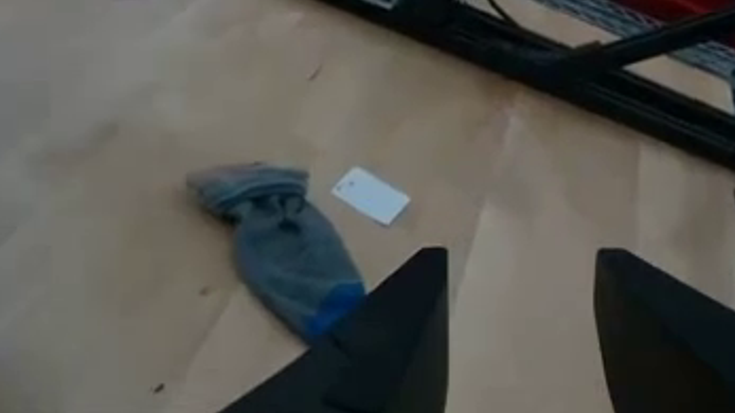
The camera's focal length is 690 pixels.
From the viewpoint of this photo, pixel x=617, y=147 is 62.1 centimetres away.
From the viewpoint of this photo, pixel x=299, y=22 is 63.8 centimetres away.
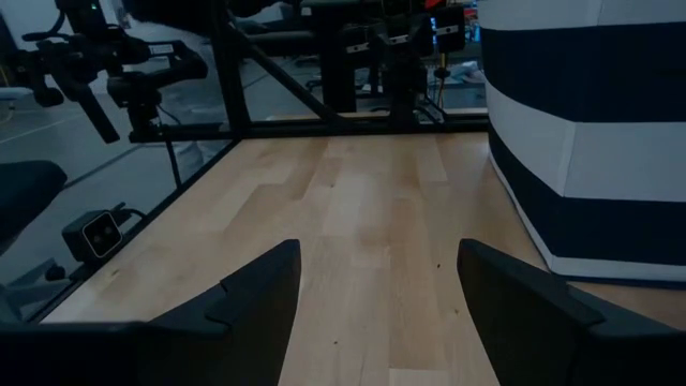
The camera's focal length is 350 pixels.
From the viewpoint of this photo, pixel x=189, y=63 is 94.6 centimetres away.
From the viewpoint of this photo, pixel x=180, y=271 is 39.0 centimetres away.
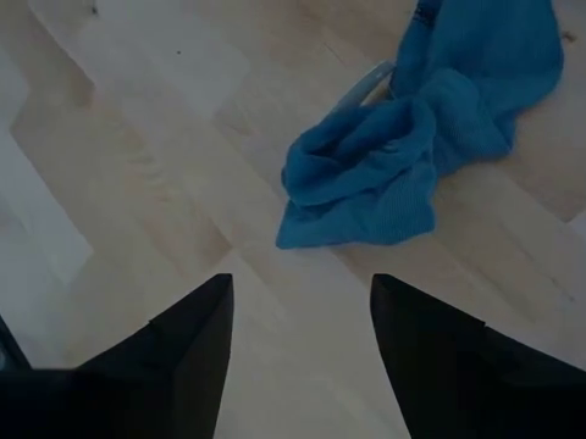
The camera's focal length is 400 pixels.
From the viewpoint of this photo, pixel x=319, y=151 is 18.1 centimetres away.
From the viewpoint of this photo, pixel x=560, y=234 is 18.7 centimetres away.
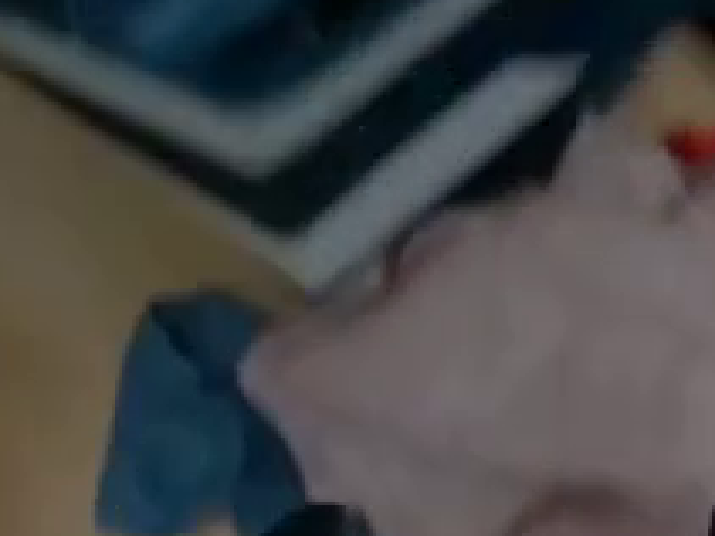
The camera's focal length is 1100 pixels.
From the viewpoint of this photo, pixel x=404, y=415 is 37.6 centimetres away.
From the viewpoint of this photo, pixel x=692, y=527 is 35.6 centimetres away.
